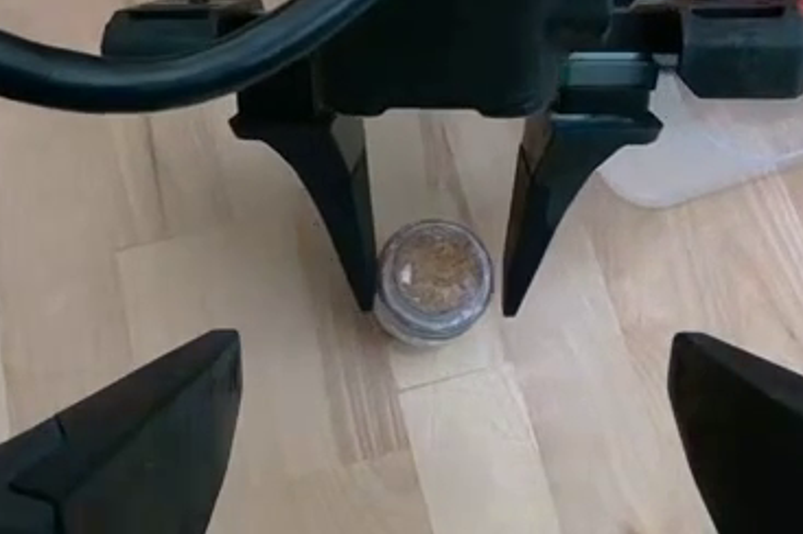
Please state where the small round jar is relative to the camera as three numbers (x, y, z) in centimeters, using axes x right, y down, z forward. (1.7, 1.0, 24.1)
